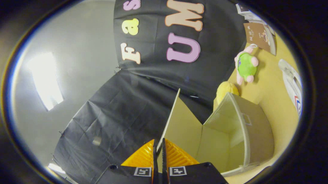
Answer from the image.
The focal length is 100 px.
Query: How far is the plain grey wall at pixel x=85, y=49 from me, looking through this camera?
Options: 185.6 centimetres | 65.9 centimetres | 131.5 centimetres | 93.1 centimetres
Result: 93.1 centimetres
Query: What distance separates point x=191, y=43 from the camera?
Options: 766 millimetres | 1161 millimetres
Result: 766 millimetres
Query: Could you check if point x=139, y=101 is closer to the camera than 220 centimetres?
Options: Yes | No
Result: Yes
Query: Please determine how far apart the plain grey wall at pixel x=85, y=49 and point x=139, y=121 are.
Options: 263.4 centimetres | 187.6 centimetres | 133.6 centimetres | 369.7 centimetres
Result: 133.6 centimetres
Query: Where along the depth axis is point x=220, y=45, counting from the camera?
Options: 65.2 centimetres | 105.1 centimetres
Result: 65.2 centimetres
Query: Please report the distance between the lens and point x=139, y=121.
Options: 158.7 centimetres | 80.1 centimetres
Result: 80.1 centimetres
